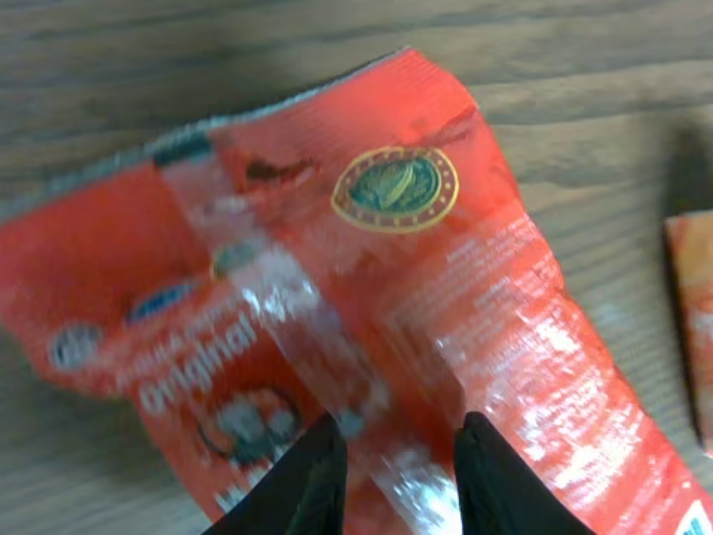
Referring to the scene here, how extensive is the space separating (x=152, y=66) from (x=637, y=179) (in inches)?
5.63

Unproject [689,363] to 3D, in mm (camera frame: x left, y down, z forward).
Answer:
(-104, 30, 141)

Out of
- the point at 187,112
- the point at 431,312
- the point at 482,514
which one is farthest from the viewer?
the point at 187,112

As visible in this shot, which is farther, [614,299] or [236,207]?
[614,299]

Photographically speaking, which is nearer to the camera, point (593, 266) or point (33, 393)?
point (33, 393)

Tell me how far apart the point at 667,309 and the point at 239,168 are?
0.433ft

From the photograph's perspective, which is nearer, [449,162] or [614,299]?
[449,162]

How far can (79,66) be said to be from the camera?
4.87 inches

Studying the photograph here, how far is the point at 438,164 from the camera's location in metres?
0.108

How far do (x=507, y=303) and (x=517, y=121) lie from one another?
6.5 centimetres

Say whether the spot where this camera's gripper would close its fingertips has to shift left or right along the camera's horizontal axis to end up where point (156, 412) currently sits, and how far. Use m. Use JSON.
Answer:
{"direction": "left", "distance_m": 0.047}

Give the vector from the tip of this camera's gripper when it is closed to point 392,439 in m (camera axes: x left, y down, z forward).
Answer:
(0.000, 0.001, 0.002)

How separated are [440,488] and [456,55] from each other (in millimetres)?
115

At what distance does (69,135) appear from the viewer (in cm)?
12.2

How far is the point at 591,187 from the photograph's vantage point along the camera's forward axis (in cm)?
14.2

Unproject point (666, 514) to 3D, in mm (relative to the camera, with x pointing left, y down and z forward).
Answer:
(-71, 57, 104)

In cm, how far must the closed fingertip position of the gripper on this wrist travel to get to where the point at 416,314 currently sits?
2.5

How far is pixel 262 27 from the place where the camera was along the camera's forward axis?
5.15 inches

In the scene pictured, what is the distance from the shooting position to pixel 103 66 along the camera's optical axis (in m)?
0.124

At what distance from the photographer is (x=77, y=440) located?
11.8cm

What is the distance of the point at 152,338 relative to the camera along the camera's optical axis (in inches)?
3.95

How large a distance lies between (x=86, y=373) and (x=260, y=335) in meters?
0.037

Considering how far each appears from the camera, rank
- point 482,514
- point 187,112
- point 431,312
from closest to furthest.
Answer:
point 482,514 → point 431,312 → point 187,112

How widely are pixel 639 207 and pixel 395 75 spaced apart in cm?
8.6

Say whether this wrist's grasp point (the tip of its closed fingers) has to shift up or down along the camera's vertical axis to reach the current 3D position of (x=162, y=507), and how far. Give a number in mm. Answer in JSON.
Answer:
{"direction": "down", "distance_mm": 24}

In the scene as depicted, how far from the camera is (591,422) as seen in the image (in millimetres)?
103

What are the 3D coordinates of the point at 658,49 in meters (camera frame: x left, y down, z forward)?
(-0.099, -0.071, 0.149)
